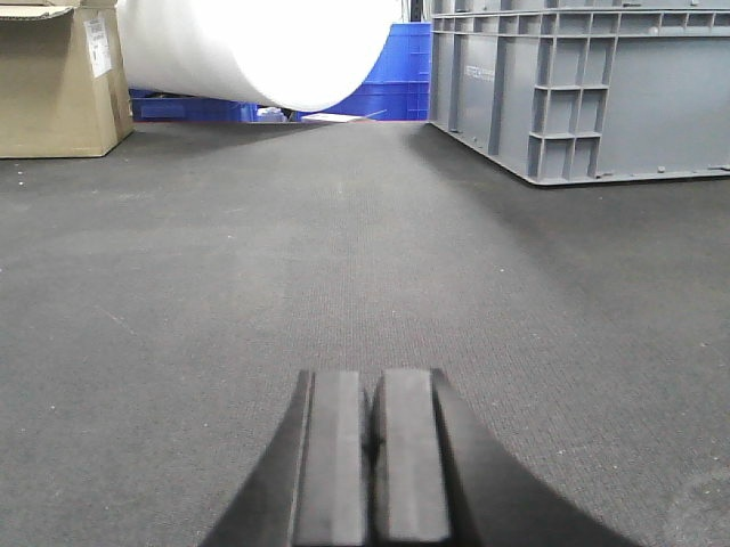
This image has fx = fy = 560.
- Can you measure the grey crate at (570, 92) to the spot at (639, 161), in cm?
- Straight line: 14.7 centimetres.
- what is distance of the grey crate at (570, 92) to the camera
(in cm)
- It's 73.7 centimetres away.
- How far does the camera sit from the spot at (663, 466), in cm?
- Maybe 30.0 centimetres.
